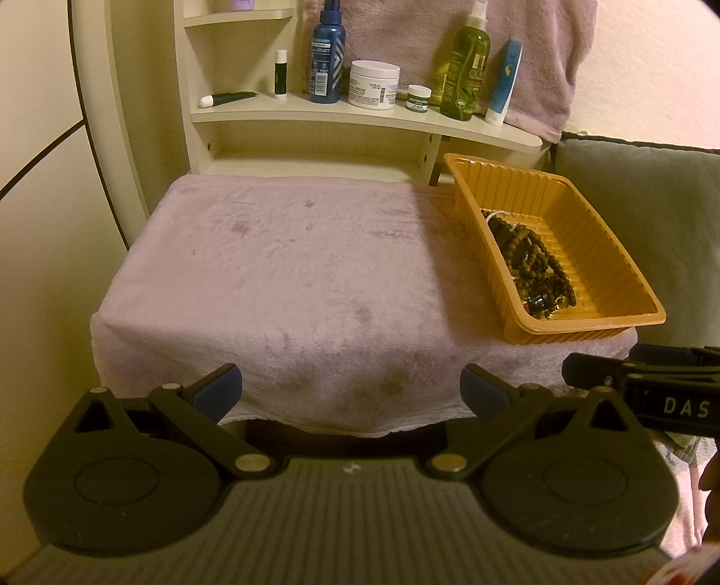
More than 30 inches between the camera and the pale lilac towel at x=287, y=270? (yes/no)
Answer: no
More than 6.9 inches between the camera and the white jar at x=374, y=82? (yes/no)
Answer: yes
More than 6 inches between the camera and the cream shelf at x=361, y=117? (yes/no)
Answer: yes
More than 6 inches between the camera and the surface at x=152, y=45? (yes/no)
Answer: yes
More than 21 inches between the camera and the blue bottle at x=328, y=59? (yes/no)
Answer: no
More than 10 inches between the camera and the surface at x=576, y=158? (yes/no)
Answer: yes
